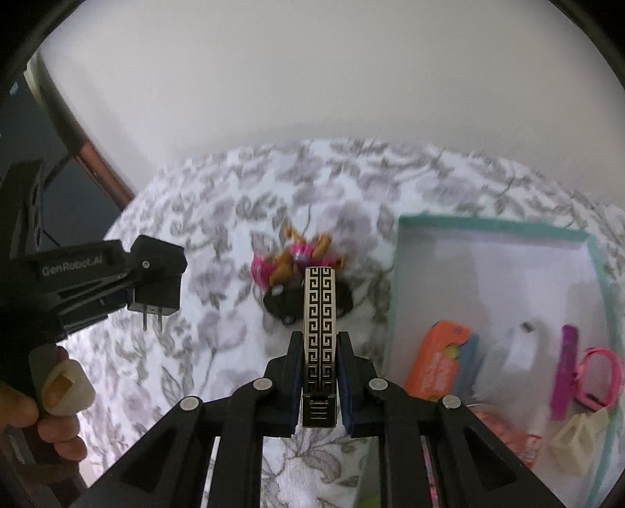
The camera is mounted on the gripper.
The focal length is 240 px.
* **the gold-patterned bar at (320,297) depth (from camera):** 11.3 centimetres
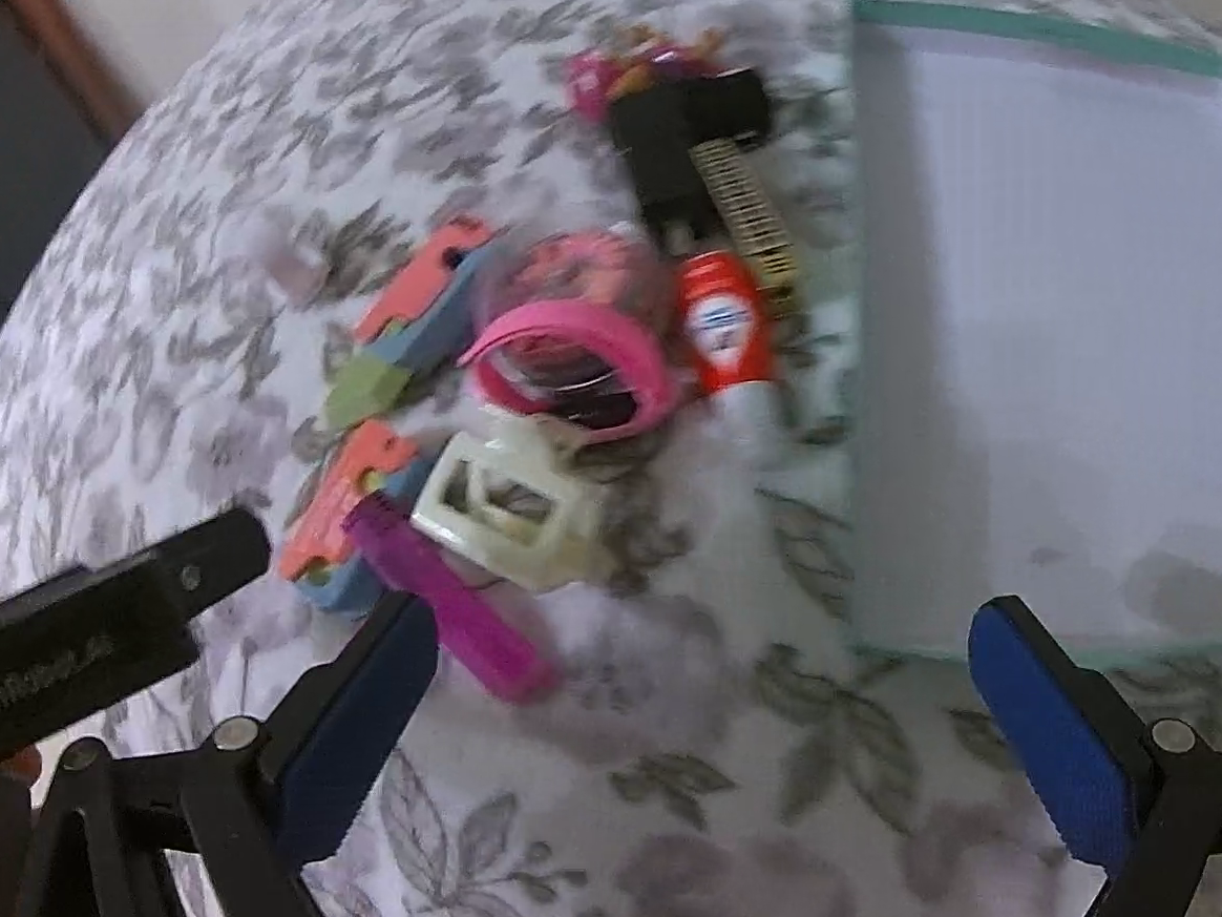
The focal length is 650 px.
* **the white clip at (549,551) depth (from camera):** 17.2 centimetres
